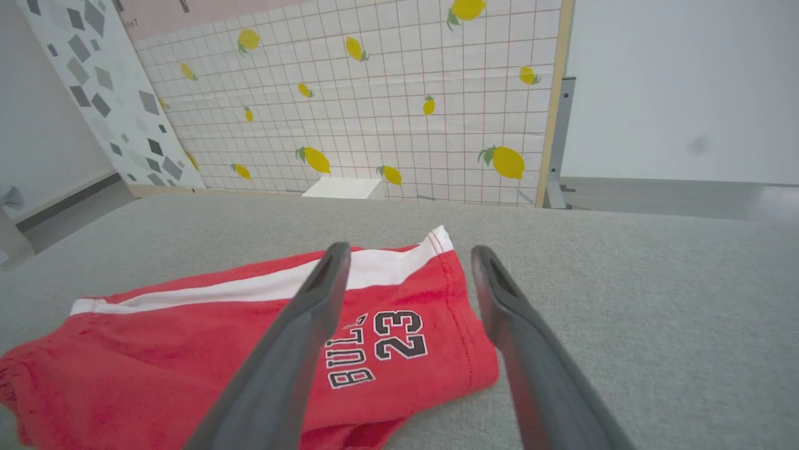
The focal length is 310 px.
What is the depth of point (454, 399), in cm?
17.1
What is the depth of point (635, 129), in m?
0.800
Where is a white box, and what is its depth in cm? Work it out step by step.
Pixel: (341, 187)
Opposite edges: (310, 187), (384, 188)
Size in the image = sqrt((384 - 310)^2 + (188 - 187)^2) = 74 px
Physical size: about 23.6 cm
Distance = focal length * physical size / size in the image = 310 * 23.6 / 74 = 98.9 cm
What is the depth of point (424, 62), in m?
0.723
